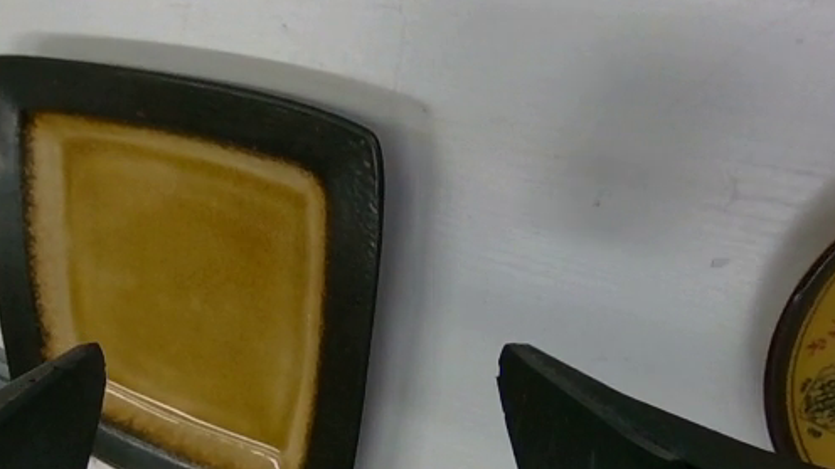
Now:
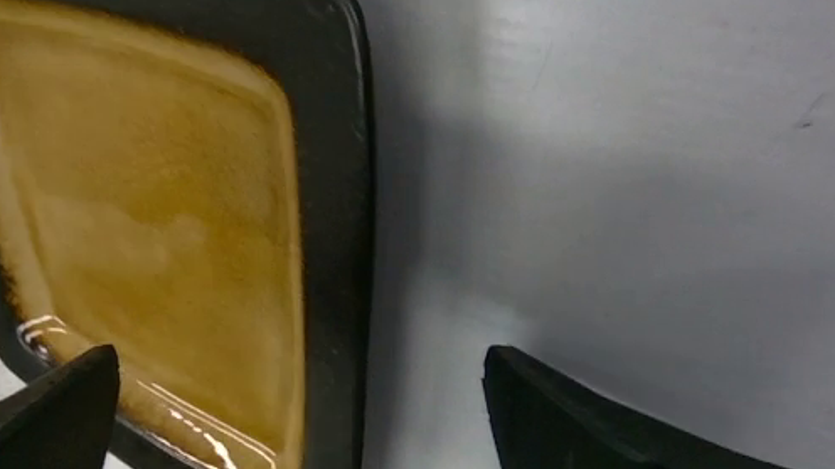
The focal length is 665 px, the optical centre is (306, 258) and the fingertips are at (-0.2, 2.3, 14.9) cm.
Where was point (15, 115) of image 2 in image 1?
[81, 203]
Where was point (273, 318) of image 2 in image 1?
[288, 344]
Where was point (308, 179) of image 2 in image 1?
[335, 237]
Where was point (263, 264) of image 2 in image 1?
[284, 303]
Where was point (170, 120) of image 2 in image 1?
[222, 206]
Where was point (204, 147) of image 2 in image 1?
[247, 223]
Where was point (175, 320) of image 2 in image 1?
[199, 356]
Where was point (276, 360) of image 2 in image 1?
[287, 377]
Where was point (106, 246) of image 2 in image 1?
[145, 300]
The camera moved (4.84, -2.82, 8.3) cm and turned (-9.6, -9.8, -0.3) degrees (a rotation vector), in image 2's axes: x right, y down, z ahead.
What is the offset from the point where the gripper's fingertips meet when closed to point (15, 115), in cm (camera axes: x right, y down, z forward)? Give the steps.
Same point in image 1: (81, 203)
Lens distortion: small
With the camera's turn undone = (81, 203) rotated by (9.6, 9.8, 0.3) degrees = (198, 92)
Shift in x = 198 - 15 = 183 px
Pixels from centre = 198 - 306 = -108 px
Depth = (focal length * move right - pixels from centre * move ahead) / shift = (665 * 4.84 - (-108) * 8.3) / 183 = (3218.6 - (-896.4)) / 183 = 4115 / 183 = 22.5 cm
Right of the camera = (x - centre x) * depth / focal length = (15 - 306) * 22.5 / 665 = -9.8 cm
Down from the camera = (y - centre y) * depth / focal length = (115 - 258) * 22.5 / 665 = -4.8 cm
From the fingertips = (right, down, depth) - fingertips = (-9.8, -4.8, 22.5) - (-0.2, 2.3, 14.9) = (-9.6, -7.1, 7.6) cm
Between the fingers? no
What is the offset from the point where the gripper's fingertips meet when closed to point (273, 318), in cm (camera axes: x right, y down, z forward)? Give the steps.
Same point in image 1: (288, 344)
Lens distortion: small
With the camera's turn undone = (288, 344) rotated by (9.6, 9.8, 0.3) degrees = (402, 232)
Shift in x = 402 - 273 = 129 px
Pixels from centre = 402 - 306 = 96 px
Depth = (focal length * move right - pixels from centre * move ahead) / shift = (665 * 4.84 - 96 * 8.3) / 129 = (3218.6 - 796.8) / 129 = 2421.8 / 129 = 18.8 cm
Right of the camera = (x - centre x) * depth / focal length = (273 - 306) * 18.8 / 665 = -0.9 cm
Down from the camera = (y - centre y) * depth / focal length = (318 - 258) * 18.8 / 665 = 1.7 cm
From the fingertips = (right, down, depth) - fingertips = (-0.9, 1.7, 18.8) - (-0.2, 2.3, 14.9) = (-0.7, -0.6, 3.9) cm
Between the fingers? no
